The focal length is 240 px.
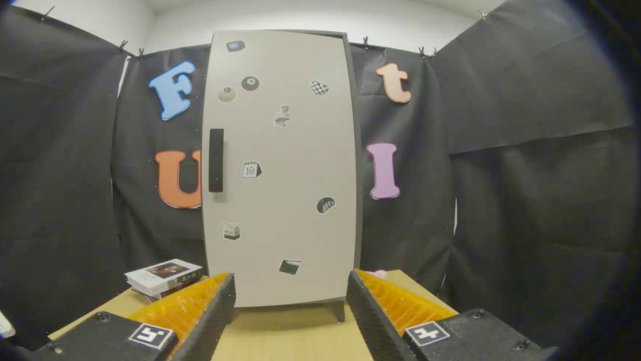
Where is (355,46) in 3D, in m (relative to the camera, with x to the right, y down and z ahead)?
(0.234, -0.873, 1.157)

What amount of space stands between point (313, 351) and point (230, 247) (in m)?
0.39

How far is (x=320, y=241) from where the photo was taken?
1.727 ft

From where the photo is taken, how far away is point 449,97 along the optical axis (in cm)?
109.6

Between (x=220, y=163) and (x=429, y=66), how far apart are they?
1369 millimetres

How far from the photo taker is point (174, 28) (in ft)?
3.72

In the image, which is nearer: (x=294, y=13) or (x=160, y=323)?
(x=160, y=323)

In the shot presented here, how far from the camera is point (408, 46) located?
49.47 inches

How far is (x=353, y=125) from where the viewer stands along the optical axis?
1.807ft

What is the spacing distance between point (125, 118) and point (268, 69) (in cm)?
90.2

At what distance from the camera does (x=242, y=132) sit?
47.8cm

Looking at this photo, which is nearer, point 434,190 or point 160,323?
point 160,323

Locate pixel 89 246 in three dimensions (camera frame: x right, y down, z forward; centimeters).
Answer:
(-98.6, 34.4, 61.3)

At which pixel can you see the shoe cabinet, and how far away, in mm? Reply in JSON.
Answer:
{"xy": [280, 167], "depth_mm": 502}

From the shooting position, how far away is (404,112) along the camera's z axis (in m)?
1.17

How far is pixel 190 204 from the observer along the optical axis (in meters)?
0.94

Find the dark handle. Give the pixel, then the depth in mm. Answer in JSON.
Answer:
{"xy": [216, 160], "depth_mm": 459}

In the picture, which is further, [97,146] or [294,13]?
[294,13]

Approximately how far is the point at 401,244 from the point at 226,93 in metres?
1.15
